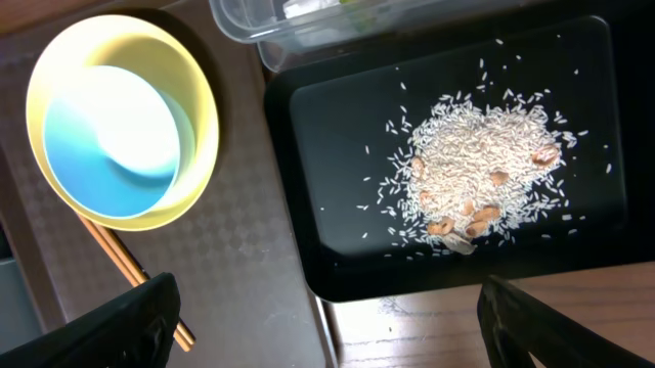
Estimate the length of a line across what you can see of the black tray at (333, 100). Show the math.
Physical size ≈ 26.1 cm
Opposite edges: (286, 196), (618, 131)
Size in the image = √((618 − 286)² + (196 − 131)²) = 338 px
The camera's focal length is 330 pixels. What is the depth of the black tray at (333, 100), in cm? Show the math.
Depth = focal length × physical size / size in the image = 330 × 26.1 / 338 = 25.5 cm
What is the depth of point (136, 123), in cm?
30.0
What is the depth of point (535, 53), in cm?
25.0
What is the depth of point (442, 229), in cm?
27.8
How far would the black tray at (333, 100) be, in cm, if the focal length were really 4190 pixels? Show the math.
Depth = focal length × physical size / size in the image = 4190 × 26.1 / 338 = 323.5 cm
